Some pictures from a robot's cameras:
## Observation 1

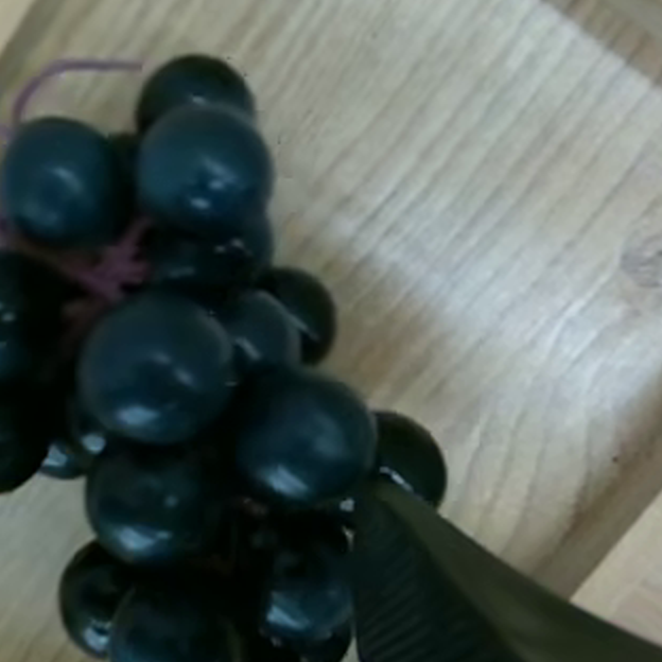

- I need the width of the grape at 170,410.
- 2.1 cm
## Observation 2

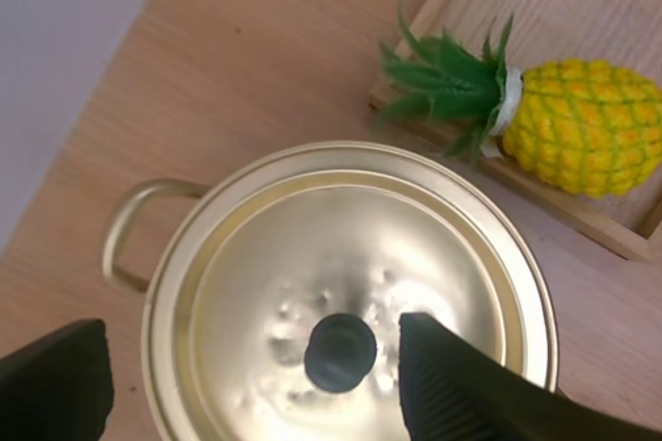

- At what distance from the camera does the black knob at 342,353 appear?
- 18.3 cm
